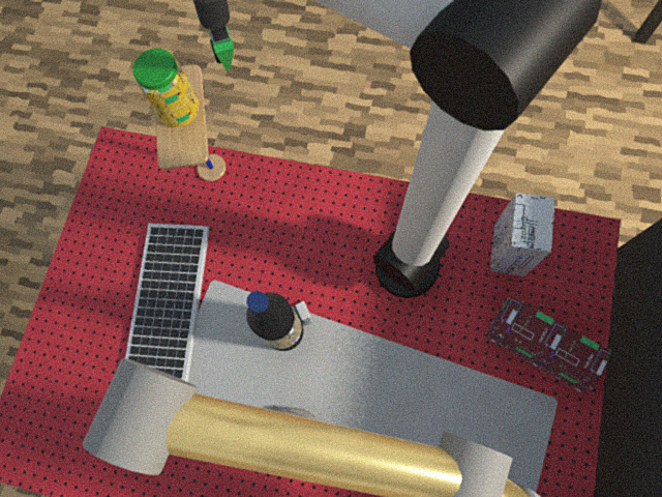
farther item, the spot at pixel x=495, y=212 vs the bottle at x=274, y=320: the spot at pixel x=495, y=212
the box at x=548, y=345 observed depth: 1.008 metres
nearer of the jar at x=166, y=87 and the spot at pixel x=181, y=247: the jar at x=166, y=87
